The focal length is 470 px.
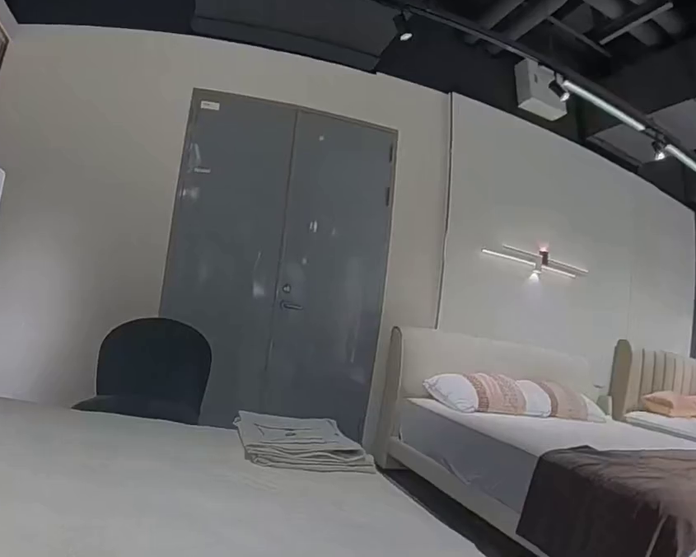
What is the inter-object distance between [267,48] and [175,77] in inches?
26.97

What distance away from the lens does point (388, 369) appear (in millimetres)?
3103

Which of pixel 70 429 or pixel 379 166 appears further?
pixel 379 166

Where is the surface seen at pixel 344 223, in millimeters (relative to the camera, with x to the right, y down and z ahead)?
(-15, -364, 3135)

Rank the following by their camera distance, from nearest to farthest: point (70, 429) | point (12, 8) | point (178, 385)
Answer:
point (70, 429), point (178, 385), point (12, 8)

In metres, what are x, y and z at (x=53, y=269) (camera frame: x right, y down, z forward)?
(-1.734, -0.099, 2.412)

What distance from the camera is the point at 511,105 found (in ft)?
12.430

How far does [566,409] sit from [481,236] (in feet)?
4.444

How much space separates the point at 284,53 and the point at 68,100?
150.4cm

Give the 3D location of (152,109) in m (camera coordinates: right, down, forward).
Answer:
(-1.193, -1.126, 2.733)

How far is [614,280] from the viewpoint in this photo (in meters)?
4.021

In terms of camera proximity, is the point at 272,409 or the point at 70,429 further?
the point at 272,409

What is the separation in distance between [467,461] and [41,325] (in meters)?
2.495

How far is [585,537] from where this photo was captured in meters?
1.313

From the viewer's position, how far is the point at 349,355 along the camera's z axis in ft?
10.110

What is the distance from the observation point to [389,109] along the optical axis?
3.338m

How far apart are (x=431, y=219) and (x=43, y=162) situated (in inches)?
103.88

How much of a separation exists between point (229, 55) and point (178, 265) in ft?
4.941

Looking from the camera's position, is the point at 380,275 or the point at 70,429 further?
the point at 380,275

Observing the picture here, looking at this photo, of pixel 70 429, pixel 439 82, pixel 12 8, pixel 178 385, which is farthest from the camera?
pixel 439 82

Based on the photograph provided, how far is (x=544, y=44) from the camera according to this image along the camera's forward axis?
388.1 centimetres

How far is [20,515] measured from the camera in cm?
46.3

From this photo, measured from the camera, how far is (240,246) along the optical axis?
2.871 metres
